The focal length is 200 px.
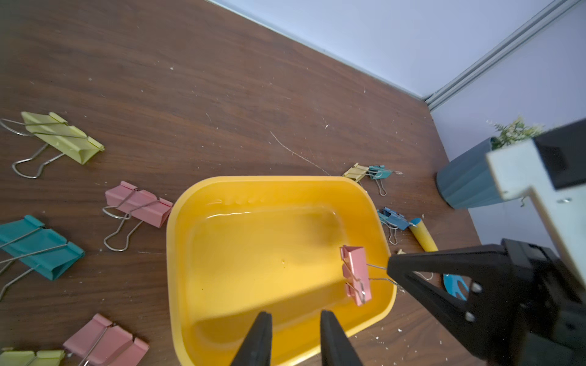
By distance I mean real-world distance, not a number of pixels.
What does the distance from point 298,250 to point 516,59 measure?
2.364 ft

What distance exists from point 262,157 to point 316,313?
213mm

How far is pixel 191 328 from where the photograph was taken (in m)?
0.195

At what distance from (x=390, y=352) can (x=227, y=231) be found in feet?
0.928

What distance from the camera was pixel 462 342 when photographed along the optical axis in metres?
0.147

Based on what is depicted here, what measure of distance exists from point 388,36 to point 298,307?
1.880ft

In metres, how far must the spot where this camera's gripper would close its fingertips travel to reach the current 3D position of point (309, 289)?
0.187

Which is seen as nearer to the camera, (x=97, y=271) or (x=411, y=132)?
(x=97, y=271)

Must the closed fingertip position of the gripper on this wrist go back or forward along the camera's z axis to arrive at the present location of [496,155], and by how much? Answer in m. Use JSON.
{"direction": "forward", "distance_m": 0.030}

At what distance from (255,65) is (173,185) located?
256 millimetres

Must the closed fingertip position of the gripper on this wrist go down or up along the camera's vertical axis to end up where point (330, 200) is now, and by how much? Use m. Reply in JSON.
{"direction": "up", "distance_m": 0.045}

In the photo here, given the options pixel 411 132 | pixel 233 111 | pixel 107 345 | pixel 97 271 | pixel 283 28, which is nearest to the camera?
pixel 107 345

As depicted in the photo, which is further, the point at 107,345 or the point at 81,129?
the point at 81,129

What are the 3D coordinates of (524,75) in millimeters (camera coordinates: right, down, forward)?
(569, -283, 506)

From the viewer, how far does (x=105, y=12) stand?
273 mm

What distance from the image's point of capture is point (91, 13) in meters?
0.263

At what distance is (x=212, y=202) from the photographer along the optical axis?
0.223 metres

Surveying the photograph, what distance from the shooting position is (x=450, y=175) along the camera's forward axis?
0.489 metres

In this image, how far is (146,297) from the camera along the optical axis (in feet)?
0.637

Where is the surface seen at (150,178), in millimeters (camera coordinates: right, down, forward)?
(-160, -20, 231)

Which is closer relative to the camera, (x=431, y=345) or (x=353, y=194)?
(x=353, y=194)

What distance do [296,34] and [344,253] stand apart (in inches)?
18.02

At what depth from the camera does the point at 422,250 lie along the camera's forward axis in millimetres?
410

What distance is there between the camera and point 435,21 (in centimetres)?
46.4

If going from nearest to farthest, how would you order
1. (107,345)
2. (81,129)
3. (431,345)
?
(107,345) < (81,129) < (431,345)

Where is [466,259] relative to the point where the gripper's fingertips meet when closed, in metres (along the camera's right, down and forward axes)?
(0.127, -0.007, 0.056)

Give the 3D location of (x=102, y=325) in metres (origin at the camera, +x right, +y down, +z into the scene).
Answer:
(-0.159, 0.099, 0.170)
